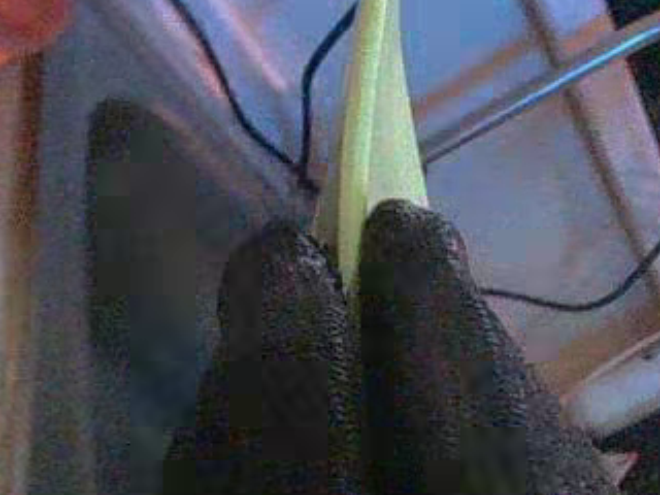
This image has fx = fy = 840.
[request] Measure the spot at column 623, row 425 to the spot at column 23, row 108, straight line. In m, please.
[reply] 0.564 m.
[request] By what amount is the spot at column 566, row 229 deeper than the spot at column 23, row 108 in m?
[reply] 0.462 m.
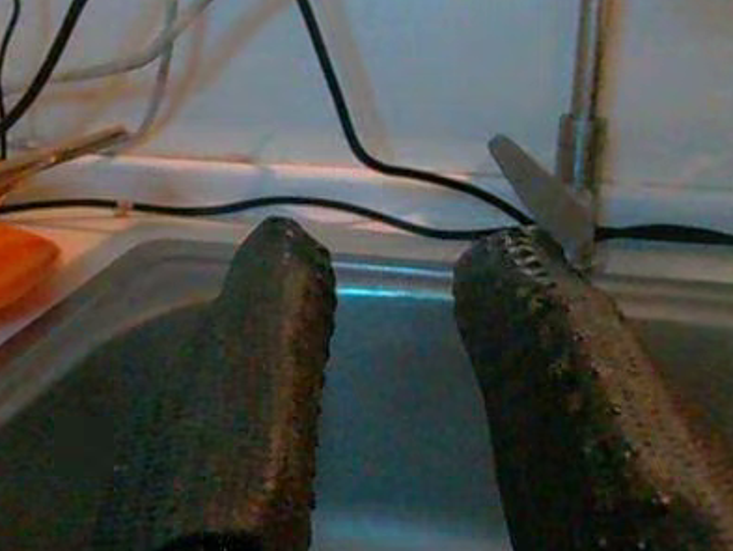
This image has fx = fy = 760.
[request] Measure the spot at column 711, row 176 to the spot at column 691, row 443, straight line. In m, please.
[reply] 0.452 m.
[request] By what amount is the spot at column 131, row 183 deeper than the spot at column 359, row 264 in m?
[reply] 0.079 m.
